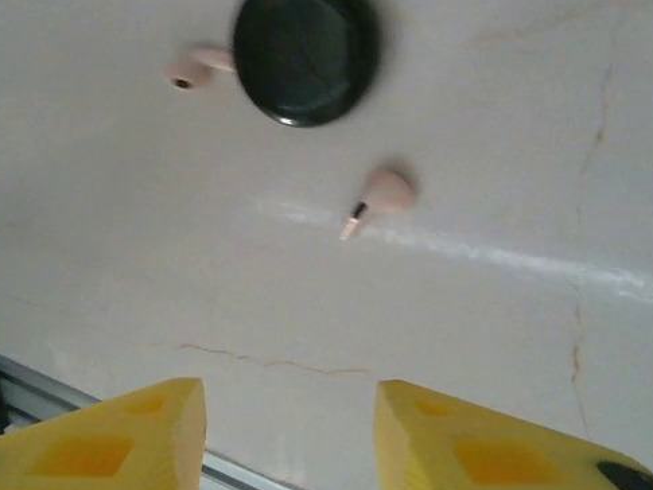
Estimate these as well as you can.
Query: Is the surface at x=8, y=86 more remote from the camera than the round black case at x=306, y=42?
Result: yes
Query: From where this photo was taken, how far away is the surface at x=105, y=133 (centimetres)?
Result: 22.2 centimetres
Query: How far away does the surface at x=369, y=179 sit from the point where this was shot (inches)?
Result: 7.3 inches
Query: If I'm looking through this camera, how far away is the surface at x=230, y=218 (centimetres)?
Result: 21.5 centimetres
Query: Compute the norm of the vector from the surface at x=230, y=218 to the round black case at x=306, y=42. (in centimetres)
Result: 8.7 centimetres
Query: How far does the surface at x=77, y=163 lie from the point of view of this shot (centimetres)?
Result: 23.6 centimetres
